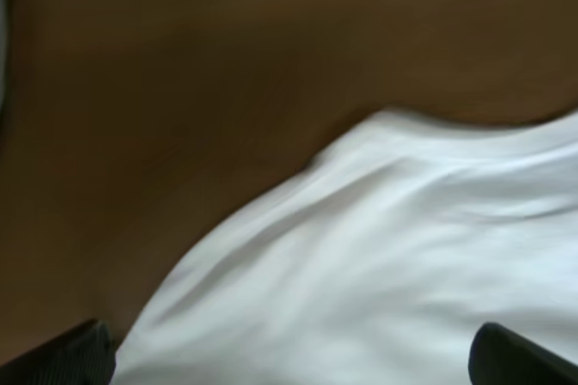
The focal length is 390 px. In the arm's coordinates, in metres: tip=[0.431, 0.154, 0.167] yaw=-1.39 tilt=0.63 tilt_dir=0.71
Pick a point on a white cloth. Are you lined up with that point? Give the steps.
White cloth: pixel (444, 230)
Going straight down, the gripper lands at: (383, 276)
Error right in the picture ~ 0.039 m
Error up in the picture ~ 0.030 m
Picture right, in the arm's axes = (cos(yaw), sin(yaw)) = (cos(-1.39), sin(-1.39)) = (0.180, -0.984)
Picture up, in the arm's axes = (-sin(yaw), cos(yaw)) = (0.984, 0.180)
Move = error right * picture right + error up * picture up = 0.039 * (0.180, -0.984) + 0.030 * (0.984, 0.180) = (0.037, -0.033) m
Goal = tip + move = (0.431, 0.154) + (0.037, -0.033) = (0.468, 0.121) m
Length of the move = sqrt(0.037**2 + (-0.033)**2) = 0.050 m
Lined up (within 0.02 m)? 0.050 >= 0.02, so no
